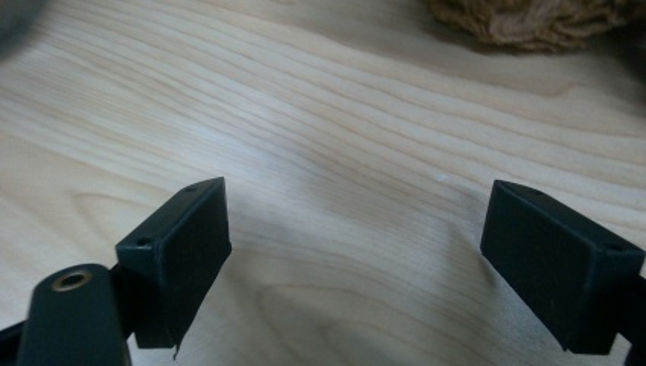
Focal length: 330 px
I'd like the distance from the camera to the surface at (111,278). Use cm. 6.1 cm, roughly.
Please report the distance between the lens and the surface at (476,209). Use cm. Depth: 11.2 cm.
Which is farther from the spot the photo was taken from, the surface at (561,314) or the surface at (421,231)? The surface at (421,231) sits farther back.
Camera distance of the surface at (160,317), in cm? Its depth is about 6.3 cm.
